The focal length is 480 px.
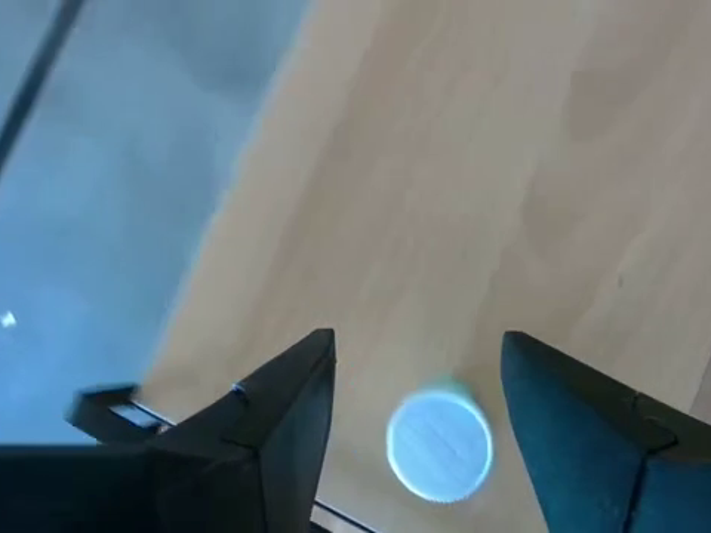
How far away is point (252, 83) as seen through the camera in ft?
3.787

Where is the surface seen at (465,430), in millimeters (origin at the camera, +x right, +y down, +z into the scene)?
(27, 40, 116)

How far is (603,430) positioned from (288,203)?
0.508 ft

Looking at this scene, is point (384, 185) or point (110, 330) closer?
point (384, 185)

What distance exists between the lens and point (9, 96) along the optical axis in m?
1.306

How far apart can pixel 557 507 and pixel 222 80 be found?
1.252 meters

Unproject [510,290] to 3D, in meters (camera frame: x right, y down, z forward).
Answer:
(0.058, 0.009, 0.176)

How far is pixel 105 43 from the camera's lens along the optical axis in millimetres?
1268

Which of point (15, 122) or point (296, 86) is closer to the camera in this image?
point (296, 86)

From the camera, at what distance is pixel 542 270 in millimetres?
175

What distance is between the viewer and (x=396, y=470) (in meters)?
0.118

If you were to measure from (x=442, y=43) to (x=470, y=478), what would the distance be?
16.3 centimetres

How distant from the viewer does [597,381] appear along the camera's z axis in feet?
0.253

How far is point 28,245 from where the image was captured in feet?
4.071

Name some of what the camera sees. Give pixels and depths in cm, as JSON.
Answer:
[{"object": "shelf", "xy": [529, 178], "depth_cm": 18.0}]

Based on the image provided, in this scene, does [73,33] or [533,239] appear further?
[73,33]

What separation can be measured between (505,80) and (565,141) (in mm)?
34

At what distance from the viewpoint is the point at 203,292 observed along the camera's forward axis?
20.1 cm
